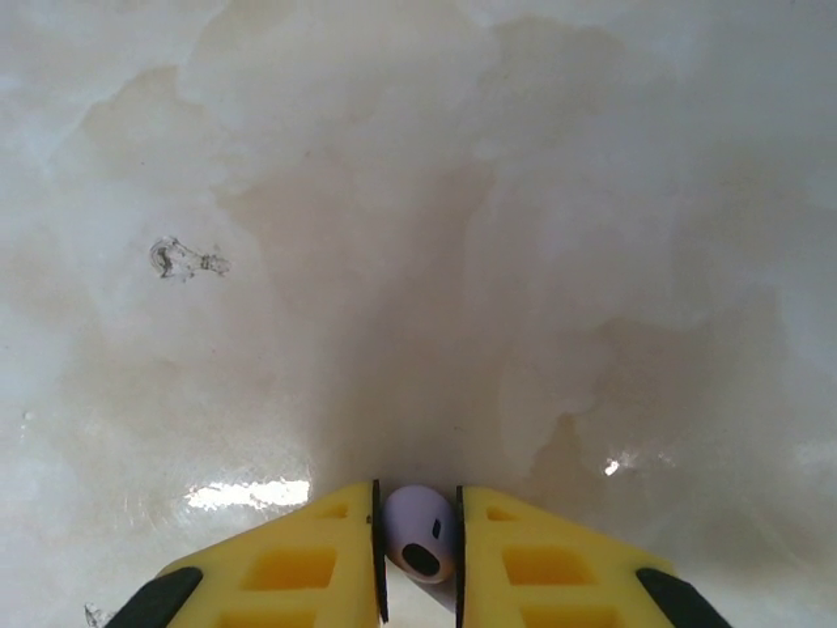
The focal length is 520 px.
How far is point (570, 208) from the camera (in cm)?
8.2
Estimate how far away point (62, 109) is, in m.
0.09
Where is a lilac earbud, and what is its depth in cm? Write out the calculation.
Position in the image: (419, 523)
Edge pixels: (419, 484), (419, 581)
Size in pixels = 581 − 484 = 97 px
Physical size ≈ 1.6 cm
Distance from the camera = focal length × physical size ÷ size in pixels = 520 × 1.6 ÷ 97 = 8.6 cm
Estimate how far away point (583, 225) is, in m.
0.08
